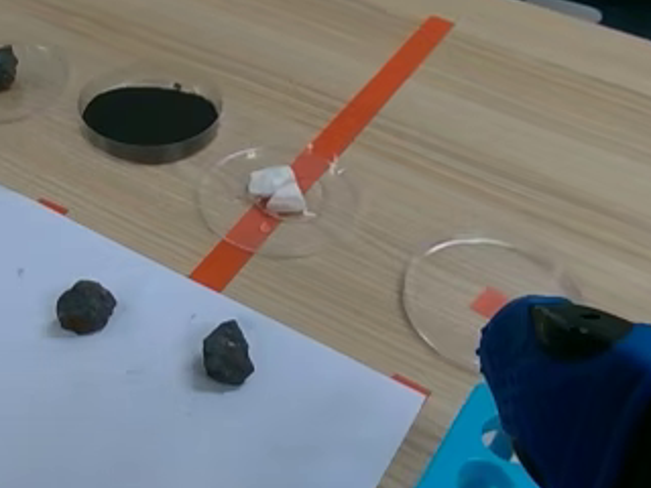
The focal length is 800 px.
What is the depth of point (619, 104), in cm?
53.2
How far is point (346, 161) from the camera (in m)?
0.483
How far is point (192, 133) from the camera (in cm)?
48.9
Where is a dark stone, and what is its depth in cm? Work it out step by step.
Location: (228, 362)
Opposite edges: (218, 326), (234, 385)
Size in pixels = sqrt((234 - 218)**2 + (385 - 326)**2) = 61 px
Actual size ~ 2.8 cm
Distance = focal length * actual size / size in pixels = 800 * 2.8 / 61 = 36.7 cm
